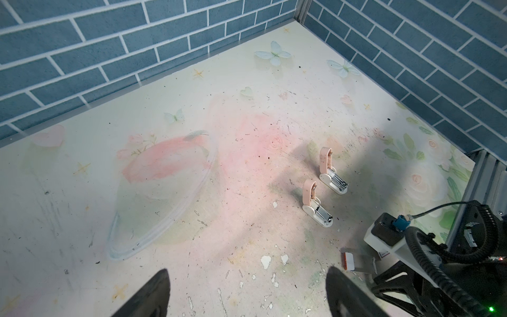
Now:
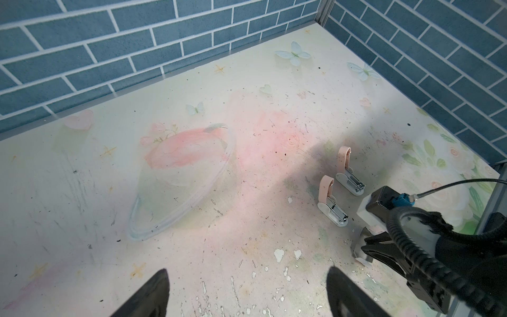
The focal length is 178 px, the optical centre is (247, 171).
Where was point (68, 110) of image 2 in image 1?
[36, 127]
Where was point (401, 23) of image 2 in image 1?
[377, 19]
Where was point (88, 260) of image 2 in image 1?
[65, 286]
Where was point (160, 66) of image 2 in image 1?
[135, 74]
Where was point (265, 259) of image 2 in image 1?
[252, 267]
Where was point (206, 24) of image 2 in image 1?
[181, 28]
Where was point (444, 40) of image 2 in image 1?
[418, 34]
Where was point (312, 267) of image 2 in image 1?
[300, 270]
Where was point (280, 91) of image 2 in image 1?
[261, 93]
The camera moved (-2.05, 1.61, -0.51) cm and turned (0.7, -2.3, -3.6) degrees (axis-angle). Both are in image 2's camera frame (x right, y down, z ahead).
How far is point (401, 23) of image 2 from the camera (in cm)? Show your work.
In image 1: (377, 19)
Lens distortion: small, but non-square pixels can throw off triangulation
Estimated depth ≈ 53.0 cm
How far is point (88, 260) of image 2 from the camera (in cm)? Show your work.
In image 1: (65, 286)
Lens distortion: small, but non-square pixels can throw off triangulation
Estimated depth ≈ 27.2 cm
